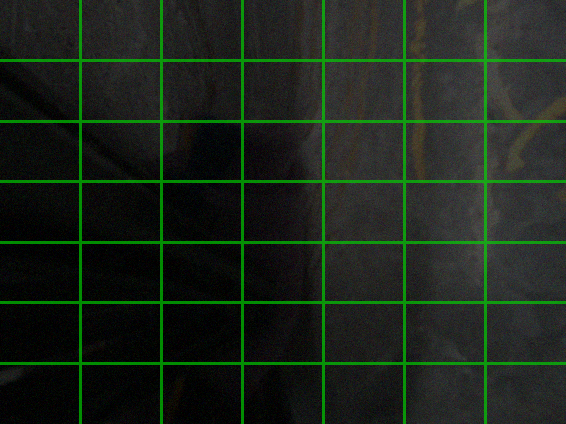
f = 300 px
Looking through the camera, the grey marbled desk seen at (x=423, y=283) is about 85 millimeters away.
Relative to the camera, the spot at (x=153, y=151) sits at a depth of 89 millimeters.
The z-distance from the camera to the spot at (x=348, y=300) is 91 millimeters.
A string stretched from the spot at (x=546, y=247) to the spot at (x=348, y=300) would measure 45 millimeters.
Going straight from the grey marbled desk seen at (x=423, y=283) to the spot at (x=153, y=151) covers 83 millimeters.
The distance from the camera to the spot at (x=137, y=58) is 80 millimeters.
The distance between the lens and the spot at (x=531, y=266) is 79 millimeters.
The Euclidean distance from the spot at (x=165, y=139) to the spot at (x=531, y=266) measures 96 millimeters.
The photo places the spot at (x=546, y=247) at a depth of 77 millimeters.
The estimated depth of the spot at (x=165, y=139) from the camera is 87 millimeters.
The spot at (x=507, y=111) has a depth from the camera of 70 millimeters.
